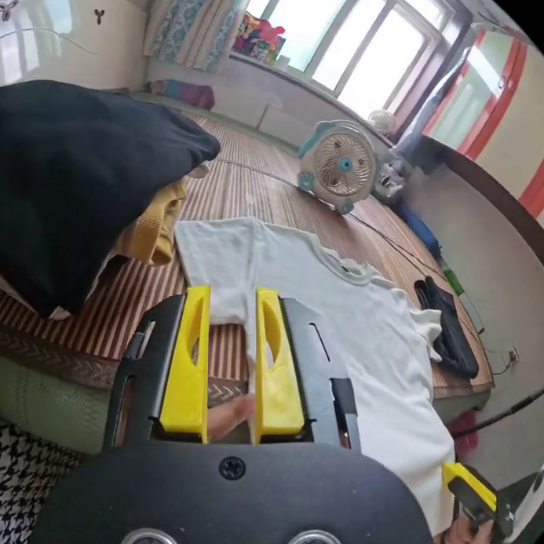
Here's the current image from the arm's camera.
Measured from the camera, the spot at column 90, row 257 is 12.3 cm away.
From the viewpoint of this photo, the spot at column 100, row 394 is 15.4 cm away.
The image puts the spot at column 332, row 377 at a depth of 7.7 cm.
